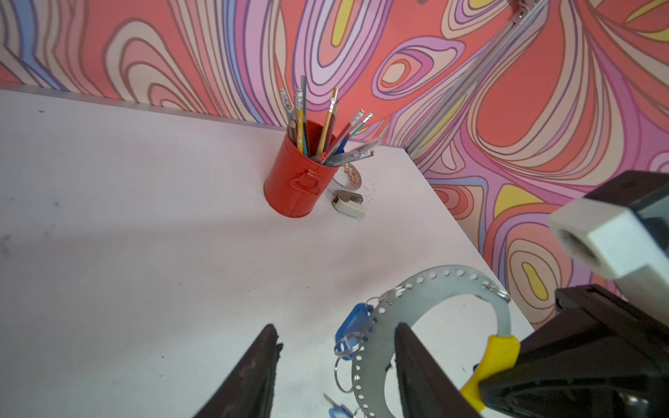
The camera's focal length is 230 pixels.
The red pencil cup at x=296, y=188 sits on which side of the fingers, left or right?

Left, as far as I can tell.

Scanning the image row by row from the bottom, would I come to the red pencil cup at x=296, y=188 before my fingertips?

No.

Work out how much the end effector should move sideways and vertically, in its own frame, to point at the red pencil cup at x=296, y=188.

Move the gripper 53 mm to the left and 42 mm down.

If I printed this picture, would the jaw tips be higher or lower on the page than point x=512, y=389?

In the picture, the jaw tips appear higher than point x=512, y=389.

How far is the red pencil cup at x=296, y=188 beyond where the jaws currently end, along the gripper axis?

Estimated 248 mm.

